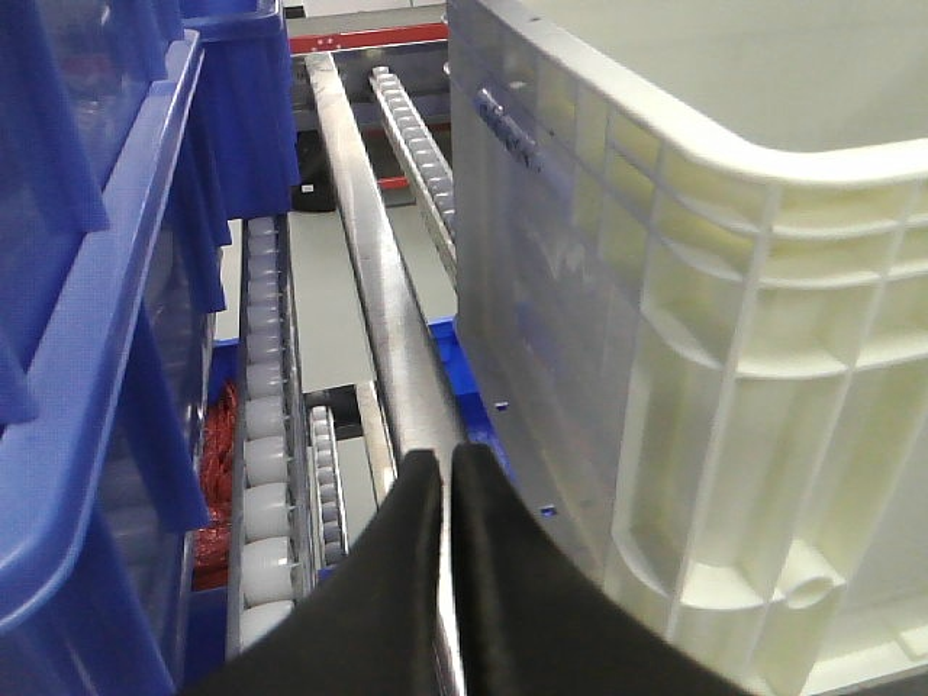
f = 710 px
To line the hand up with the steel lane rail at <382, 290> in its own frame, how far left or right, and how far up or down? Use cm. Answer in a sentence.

It's 3.6 centimetres left and 8.2 centimetres down.

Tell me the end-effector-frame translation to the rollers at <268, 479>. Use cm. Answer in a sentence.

Go 9.2 centimetres left, 15.3 centimetres down and 22.8 centimetres forward.

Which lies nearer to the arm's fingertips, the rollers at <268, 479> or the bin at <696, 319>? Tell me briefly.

the bin

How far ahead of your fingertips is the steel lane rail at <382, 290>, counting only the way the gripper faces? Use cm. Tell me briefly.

33.4 centimetres more.

